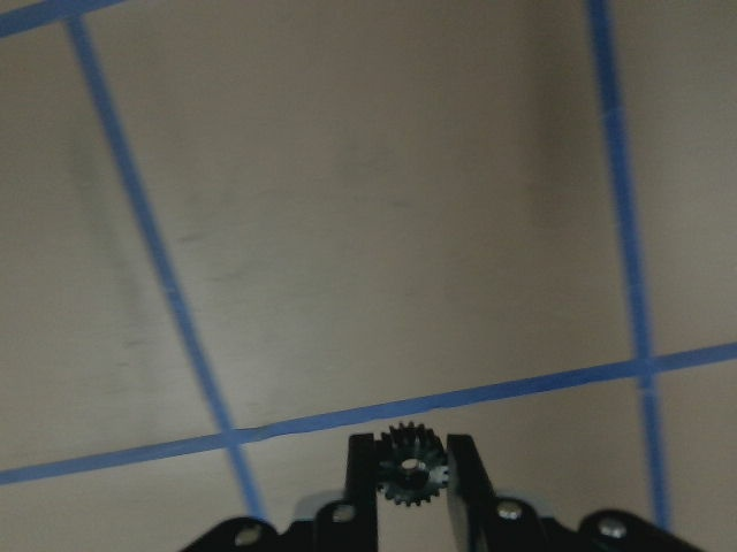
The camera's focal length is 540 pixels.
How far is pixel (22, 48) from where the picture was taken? approximately 0.256 metres
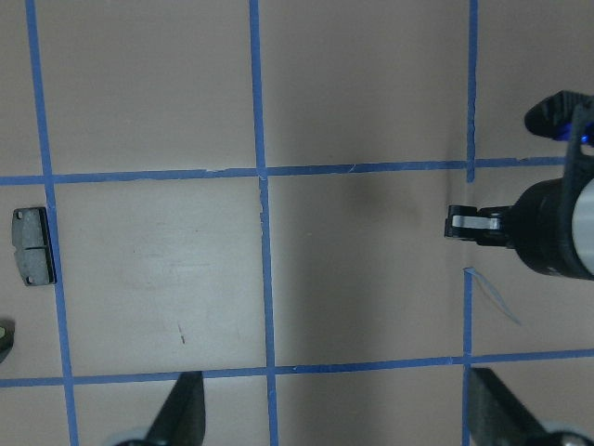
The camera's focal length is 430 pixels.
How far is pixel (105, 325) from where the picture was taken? approximately 0.503 metres
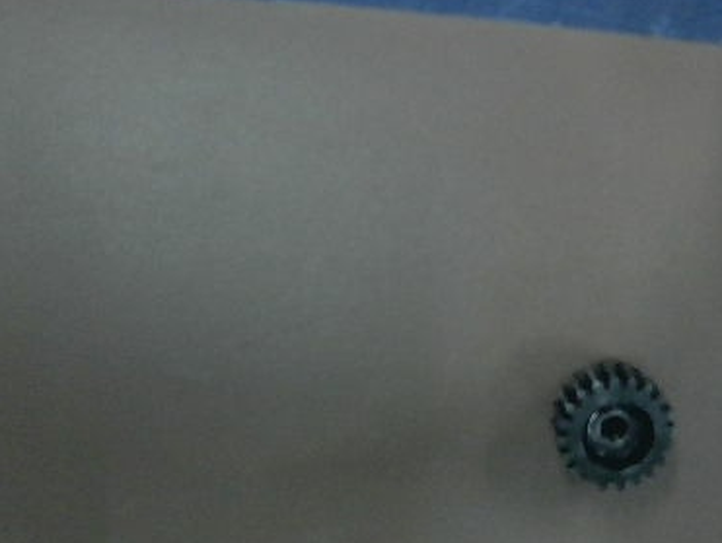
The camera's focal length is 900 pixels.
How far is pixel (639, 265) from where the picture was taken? approximately 0.162 metres
